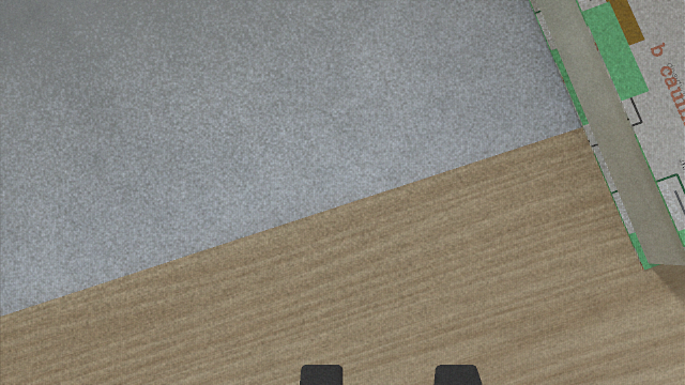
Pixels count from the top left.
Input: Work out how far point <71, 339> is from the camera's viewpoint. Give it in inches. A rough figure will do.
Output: 7 inches
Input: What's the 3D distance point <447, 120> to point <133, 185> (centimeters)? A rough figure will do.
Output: 11 centimeters
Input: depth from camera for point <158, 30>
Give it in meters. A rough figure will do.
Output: 0.20 meters
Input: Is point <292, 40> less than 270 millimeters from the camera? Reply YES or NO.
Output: YES
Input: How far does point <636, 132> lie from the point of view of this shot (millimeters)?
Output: 146 millimeters
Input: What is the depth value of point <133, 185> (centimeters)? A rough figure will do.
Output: 19 centimeters
